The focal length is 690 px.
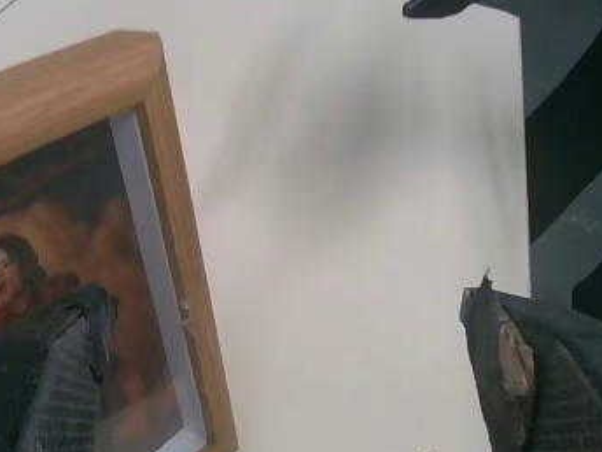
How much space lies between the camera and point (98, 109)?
0.167 metres

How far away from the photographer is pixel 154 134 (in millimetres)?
185

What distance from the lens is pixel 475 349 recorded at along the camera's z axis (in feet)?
0.332

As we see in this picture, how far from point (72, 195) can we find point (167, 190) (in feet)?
0.102

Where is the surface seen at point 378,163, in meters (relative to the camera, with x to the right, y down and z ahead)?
(0.047, -0.038, 0.443)

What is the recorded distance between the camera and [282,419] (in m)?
0.287

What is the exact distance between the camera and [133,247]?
0.193 meters

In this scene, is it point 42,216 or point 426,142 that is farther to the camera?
point 426,142

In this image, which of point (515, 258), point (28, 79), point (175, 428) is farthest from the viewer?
point (515, 258)

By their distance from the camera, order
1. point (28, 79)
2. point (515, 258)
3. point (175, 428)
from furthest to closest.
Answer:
point (515, 258) → point (175, 428) → point (28, 79)

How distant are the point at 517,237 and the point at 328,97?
0.160 metres

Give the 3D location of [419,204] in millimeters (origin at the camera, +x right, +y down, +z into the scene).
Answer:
(69, -13, 422)

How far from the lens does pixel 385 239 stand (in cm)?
39.1

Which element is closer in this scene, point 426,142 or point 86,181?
point 86,181

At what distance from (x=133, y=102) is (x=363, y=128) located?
305mm

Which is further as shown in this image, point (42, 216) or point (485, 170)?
point (485, 170)

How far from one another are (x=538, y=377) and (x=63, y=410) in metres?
0.055

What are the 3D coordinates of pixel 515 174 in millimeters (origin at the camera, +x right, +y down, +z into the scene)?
(138, -33, 466)

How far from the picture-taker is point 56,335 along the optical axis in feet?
0.264

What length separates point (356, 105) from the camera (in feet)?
1.594

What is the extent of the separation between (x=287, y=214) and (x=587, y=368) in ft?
1.039

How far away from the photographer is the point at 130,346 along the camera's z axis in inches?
8.04
